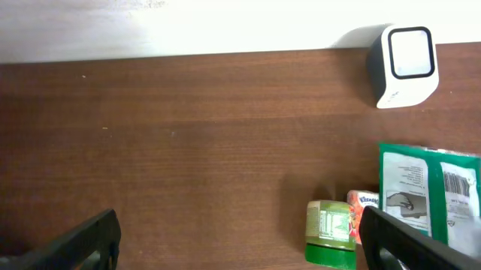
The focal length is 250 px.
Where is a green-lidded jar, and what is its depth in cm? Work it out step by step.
Location: (329, 239)
Edge pixels: (306, 234), (351, 234)
Size in the image = 351 - 306 = 45 px
Physical size ≈ 5.8 cm
Depth = focal length * physical size / size in the image = 250 * 5.8 / 45 = 32.2 cm
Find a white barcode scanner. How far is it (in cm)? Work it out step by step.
Location: (401, 62)
Edge pixels: (397, 26), (406, 105)
Size in the image = sqrt((406 - 397)^2 + (105 - 26)^2) = 80 px
Physical size ≈ 13.9 cm
Depth = focal length * physical size / size in the image = 250 * 13.9 / 80 = 43.4 cm
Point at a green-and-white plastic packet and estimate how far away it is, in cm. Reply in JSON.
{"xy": [430, 177], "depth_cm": 36.1}
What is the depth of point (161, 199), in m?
0.398
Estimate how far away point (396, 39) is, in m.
0.399
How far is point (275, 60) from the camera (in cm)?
49.0
